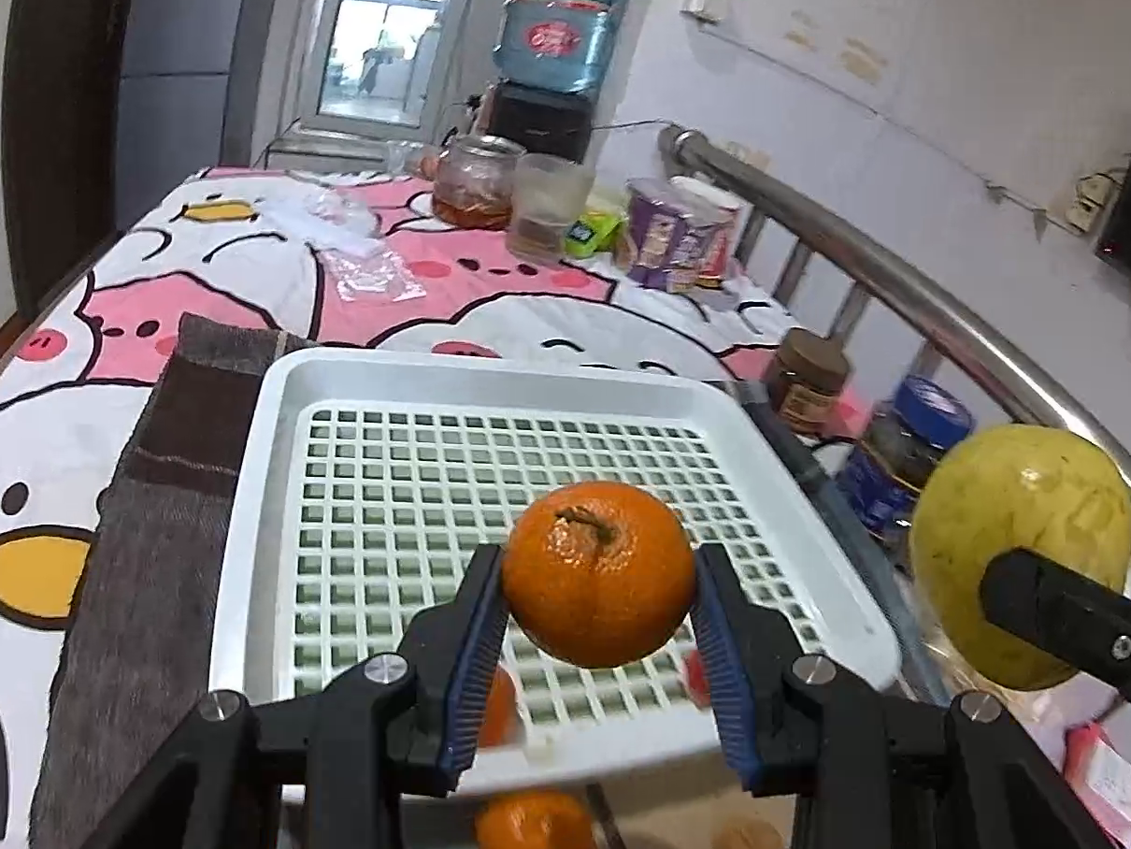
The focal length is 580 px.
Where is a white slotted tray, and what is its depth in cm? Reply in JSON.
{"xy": [260, 478], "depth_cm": 23.0}
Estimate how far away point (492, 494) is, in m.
0.303
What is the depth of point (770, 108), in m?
1.146
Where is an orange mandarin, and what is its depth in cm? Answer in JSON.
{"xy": [598, 573], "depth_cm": 9.8}
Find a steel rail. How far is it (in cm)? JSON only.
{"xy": [933, 291], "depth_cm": 54.9}
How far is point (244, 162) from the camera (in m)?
2.071
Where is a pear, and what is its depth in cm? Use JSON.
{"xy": [1019, 487], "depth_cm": 11.1}
